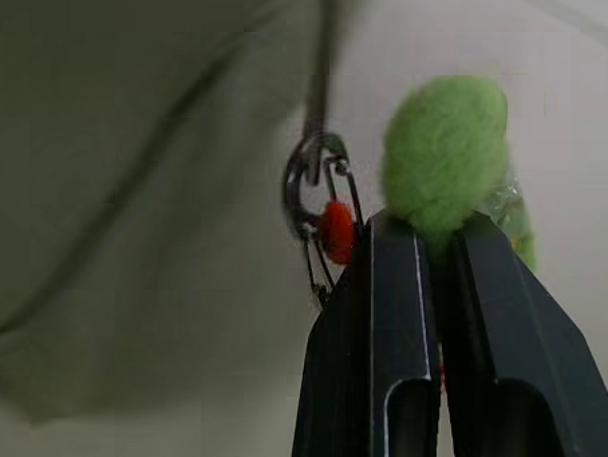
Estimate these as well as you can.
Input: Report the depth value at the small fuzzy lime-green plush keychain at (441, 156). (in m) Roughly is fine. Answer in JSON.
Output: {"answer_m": 0.08}
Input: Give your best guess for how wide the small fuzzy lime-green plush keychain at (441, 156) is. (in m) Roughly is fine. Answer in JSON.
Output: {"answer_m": 0.02}
